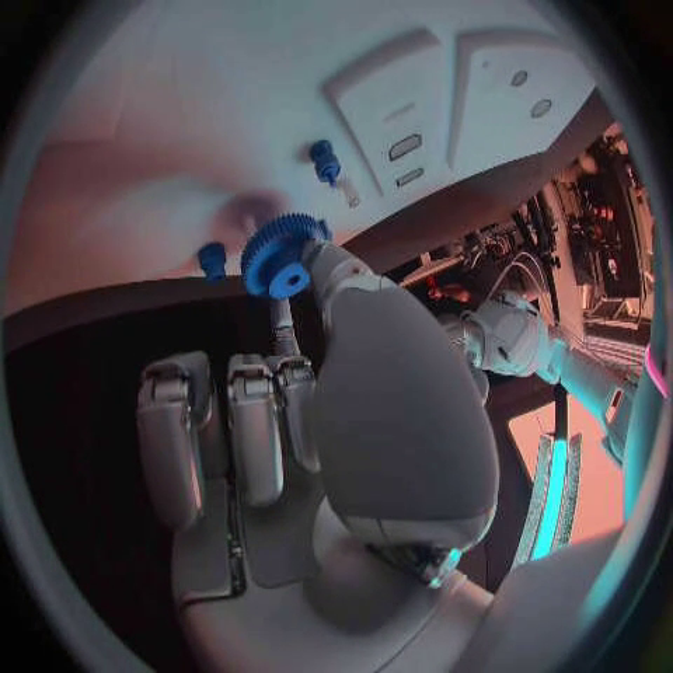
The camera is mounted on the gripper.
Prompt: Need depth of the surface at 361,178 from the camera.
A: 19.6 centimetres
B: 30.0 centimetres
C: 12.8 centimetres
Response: C: 12.8 centimetres

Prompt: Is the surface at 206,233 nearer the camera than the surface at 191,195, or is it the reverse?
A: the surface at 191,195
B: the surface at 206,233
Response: A: the surface at 191,195

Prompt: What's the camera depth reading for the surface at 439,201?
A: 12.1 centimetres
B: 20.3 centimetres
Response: B: 20.3 centimetres

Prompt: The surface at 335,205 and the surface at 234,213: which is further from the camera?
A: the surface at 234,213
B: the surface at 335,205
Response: B: the surface at 335,205

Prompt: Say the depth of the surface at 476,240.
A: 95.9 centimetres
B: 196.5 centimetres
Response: A: 95.9 centimetres

